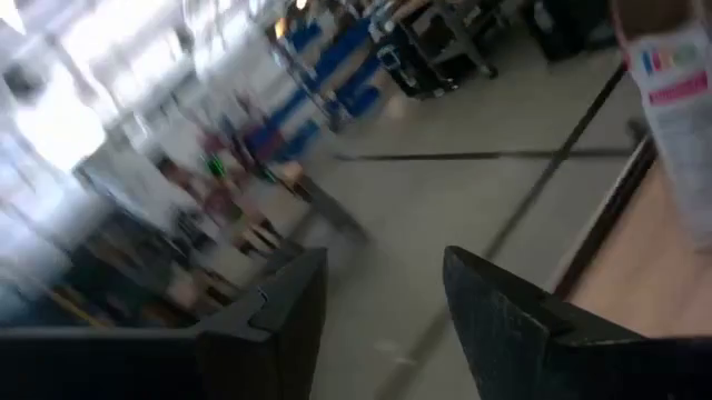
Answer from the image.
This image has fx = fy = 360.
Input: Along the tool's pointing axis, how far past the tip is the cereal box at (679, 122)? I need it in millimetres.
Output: 283 mm
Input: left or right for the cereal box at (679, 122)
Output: Right
